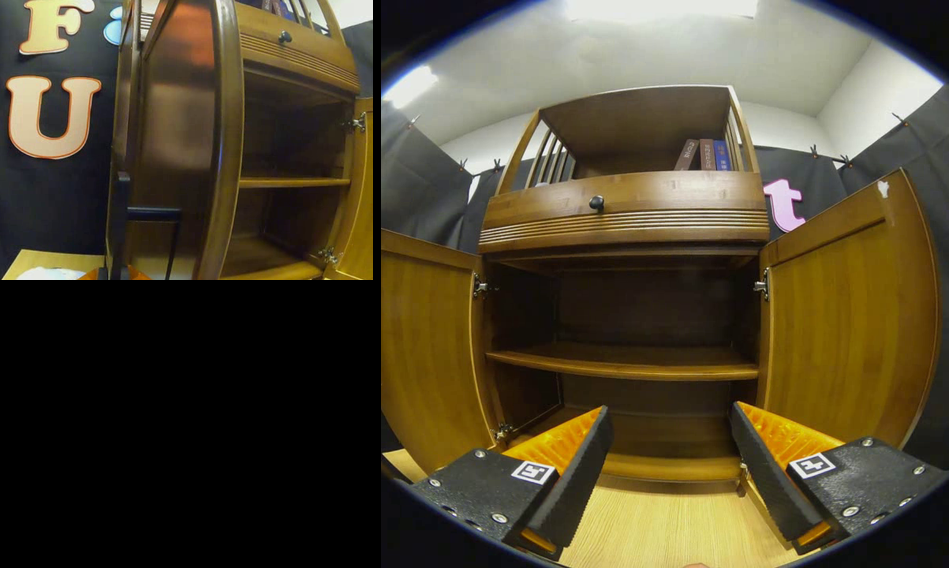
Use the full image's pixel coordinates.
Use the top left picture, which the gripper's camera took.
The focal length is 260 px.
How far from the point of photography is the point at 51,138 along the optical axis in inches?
28.75

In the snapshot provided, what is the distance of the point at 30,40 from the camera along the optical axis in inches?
27.97

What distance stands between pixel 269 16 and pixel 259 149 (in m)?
0.488

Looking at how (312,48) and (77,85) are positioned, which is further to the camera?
(77,85)

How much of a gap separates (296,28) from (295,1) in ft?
1.415

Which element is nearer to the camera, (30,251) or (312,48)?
(312,48)

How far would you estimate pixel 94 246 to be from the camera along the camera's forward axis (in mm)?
827

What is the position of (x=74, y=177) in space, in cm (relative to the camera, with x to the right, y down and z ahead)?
(-36.6, 14.0, 77.1)

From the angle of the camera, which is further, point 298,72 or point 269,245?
point 269,245

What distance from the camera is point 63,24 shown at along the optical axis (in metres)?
0.756

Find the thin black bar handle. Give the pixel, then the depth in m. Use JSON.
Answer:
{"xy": [121, 221], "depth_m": 0.113}

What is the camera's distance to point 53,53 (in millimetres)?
739

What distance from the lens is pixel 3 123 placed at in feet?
2.244

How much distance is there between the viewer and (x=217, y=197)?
153 mm

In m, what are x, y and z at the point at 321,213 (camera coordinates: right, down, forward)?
(0.396, 0.216, 0.619)

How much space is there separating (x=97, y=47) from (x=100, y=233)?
0.761 m

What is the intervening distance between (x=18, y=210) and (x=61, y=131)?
1.197ft

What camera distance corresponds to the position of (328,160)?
61.8 centimetres
